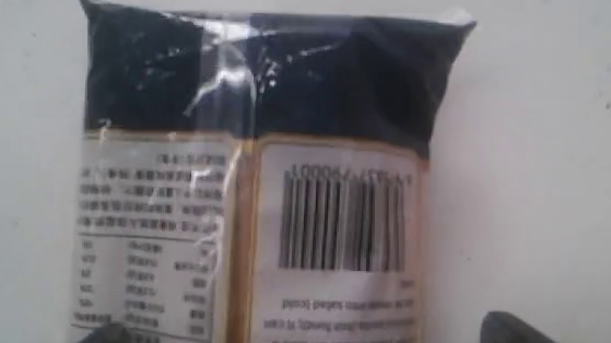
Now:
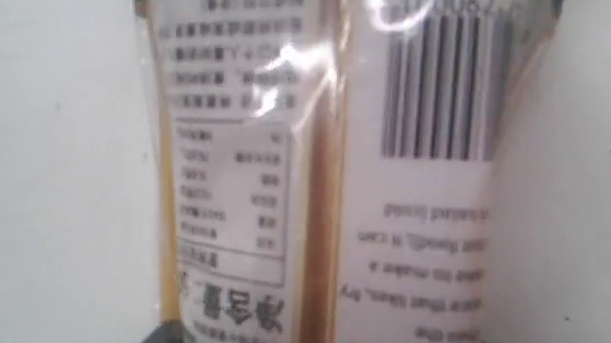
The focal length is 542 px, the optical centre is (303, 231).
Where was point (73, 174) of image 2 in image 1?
[39, 277]
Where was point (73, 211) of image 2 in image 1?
[37, 307]
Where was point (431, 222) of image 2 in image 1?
[313, 311]
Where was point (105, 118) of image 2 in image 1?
[69, 232]
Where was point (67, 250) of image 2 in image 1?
[29, 341]
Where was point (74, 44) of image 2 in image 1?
[47, 174]
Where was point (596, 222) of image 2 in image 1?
[448, 308]
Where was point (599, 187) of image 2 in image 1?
[448, 282]
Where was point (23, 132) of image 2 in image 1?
out of view
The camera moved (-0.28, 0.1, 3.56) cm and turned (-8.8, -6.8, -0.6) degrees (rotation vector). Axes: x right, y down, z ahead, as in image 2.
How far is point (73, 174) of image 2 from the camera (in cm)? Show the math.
Match in image 1: (39, 277)
Lens distortion: small
Corrected for the turn = (39, 277) rotated by (8.8, 6.8, 0.6) degrees = (115, 191)
Shift in x = 115 - 73 = 42 px
Pixels from centre = 115 - 303 = -188 px
Depth = (focal length * move right - pixels from centre * move ahead) / shift = (542 * (-0.28) - (-188) * 3.56) / 42 = (-151.76 - (-669.28)) / 42 = 517.52 / 42 = 12.3 cm
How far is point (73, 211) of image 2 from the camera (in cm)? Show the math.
Match in image 1: (37, 307)
Lens distortion: small
Corrected for the turn = (37, 307) rotated by (8.8, 6.8, 0.6) degrees = (114, 219)
Shift in x = 114 - 73 = 41 px
Pixels from centre = 114 - 303 = -189 px
Depth = (focal length * move right - pixels from centre * move ahead) / shift = (542 * (-0.28) - (-189) * 3.56) / 41 = (-151.76 - (-672.84)) / 41 = 521.08 / 41 = 12.7 cm
